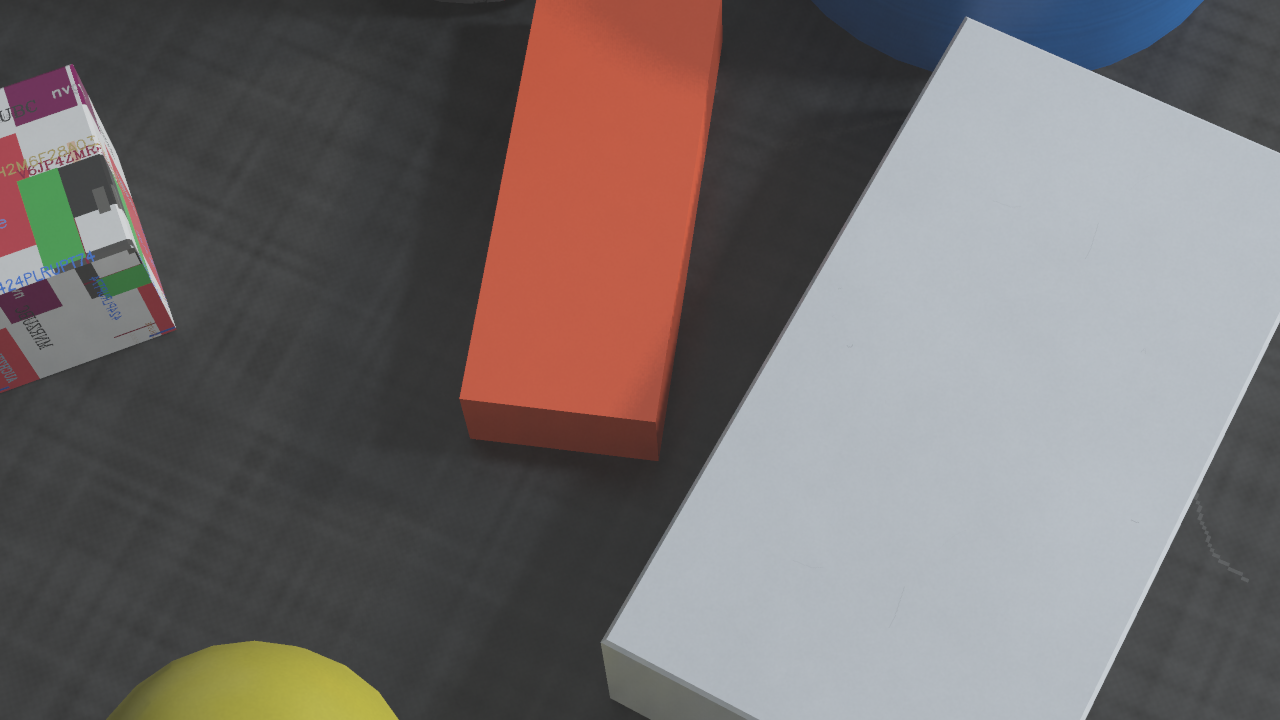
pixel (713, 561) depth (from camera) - 42.2 cm.
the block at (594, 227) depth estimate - 47.1 cm.
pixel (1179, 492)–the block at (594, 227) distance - 13.0 cm.
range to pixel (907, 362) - 43.8 cm.
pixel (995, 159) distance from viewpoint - 45.5 cm.
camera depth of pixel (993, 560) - 42.0 cm.
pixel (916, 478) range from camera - 42.8 cm.
